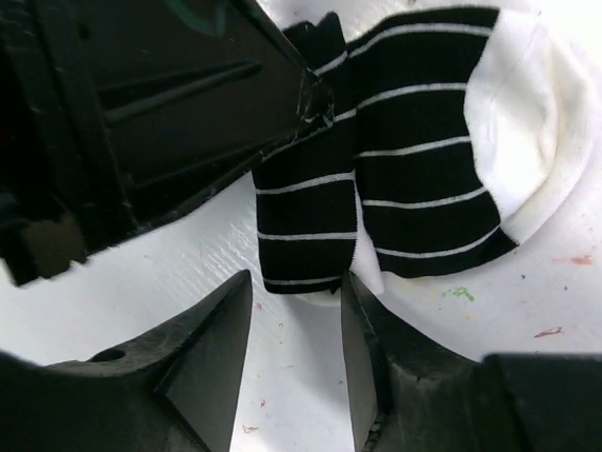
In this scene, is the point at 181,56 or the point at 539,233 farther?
the point at 539,233

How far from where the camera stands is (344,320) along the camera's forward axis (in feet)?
0.452

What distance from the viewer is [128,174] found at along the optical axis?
83 mm

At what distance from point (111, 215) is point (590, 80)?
141 mm

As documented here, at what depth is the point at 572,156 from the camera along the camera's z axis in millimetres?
125

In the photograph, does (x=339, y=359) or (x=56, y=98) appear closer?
(x=56, y=98)

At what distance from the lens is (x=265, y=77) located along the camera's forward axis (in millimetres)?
107

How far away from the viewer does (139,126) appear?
0.082 meters

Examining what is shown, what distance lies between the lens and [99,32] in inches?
2.89

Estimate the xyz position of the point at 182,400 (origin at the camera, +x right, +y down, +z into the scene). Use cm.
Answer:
(-2.2, 3.2, 7.5)

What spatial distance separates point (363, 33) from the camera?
0.145m

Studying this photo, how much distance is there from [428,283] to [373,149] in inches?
2.10

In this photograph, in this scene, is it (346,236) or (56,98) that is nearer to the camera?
(56,98)

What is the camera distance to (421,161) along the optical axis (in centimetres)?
12.7

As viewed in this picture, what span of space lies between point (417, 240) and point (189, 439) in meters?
0.087

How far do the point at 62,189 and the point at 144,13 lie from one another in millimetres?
37

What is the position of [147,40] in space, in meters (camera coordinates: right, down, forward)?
(-0.030, -0.036, 0.081)

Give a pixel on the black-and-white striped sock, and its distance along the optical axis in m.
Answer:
(416,181), 0.128 m
